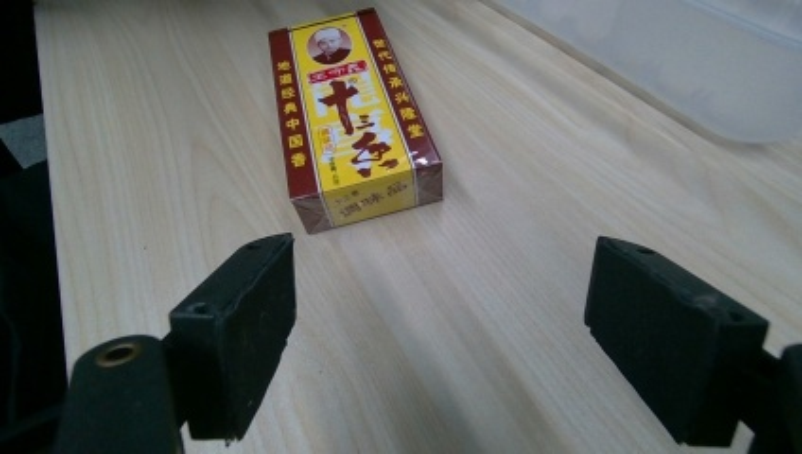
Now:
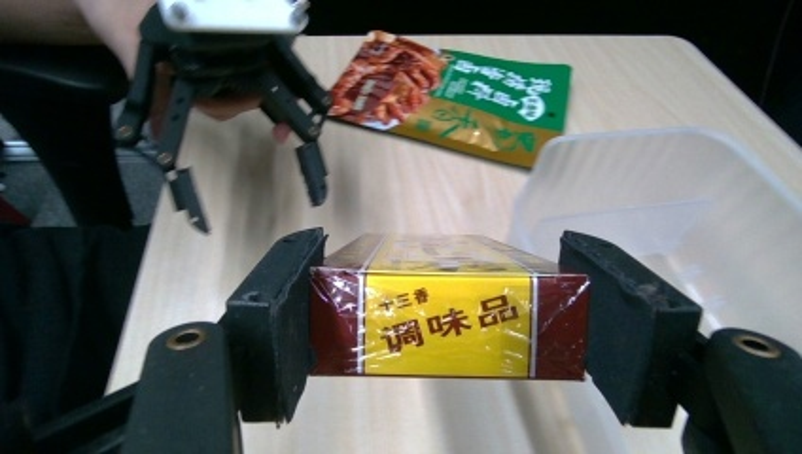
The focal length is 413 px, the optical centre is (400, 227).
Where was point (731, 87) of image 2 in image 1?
out of view
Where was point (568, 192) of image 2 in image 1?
out of view
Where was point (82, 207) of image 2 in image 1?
out of view
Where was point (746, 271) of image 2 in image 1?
out of view
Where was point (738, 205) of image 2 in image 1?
out of view
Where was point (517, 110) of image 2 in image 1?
out of view
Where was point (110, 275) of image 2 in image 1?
[31, 209]
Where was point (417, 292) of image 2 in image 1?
moved
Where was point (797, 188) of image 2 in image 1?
out of view
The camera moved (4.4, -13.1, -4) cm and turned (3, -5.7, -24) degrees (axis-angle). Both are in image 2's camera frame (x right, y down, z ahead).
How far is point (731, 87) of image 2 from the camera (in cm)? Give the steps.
Same point in image 1: out of view, so can't triangulate
Depth by eye ≈ 47.8 cm
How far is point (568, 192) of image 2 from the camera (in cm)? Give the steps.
Same point in image 1: out of view, so can't triangulate
Depth by eye ≈ 28.2 cm
